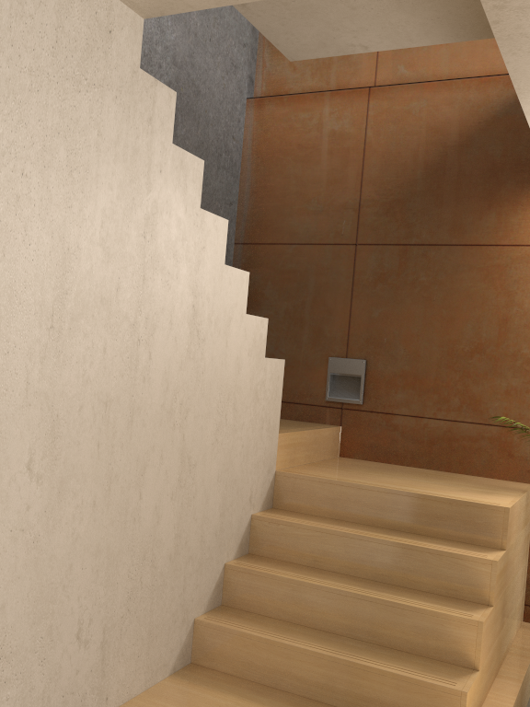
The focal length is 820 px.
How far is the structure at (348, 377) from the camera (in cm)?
483.7
